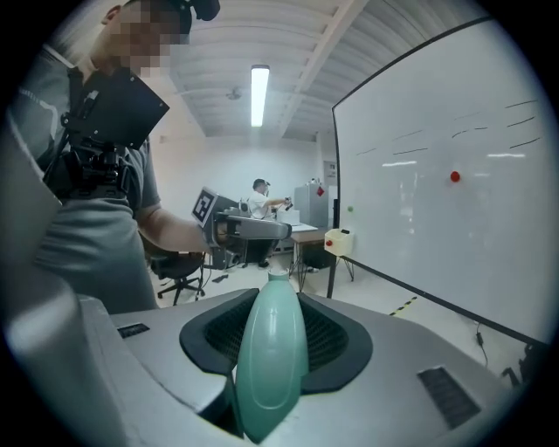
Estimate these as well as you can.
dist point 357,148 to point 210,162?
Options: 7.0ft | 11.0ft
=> 11.0ft
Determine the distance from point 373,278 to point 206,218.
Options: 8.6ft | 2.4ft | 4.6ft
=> 8.6ft
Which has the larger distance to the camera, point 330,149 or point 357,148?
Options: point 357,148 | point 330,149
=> point 330,149
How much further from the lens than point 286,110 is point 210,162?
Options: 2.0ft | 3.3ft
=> 2.0ft
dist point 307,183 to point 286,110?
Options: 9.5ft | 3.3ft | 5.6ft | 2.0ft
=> 5.6ft
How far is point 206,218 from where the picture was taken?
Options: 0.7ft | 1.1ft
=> 0.7ft
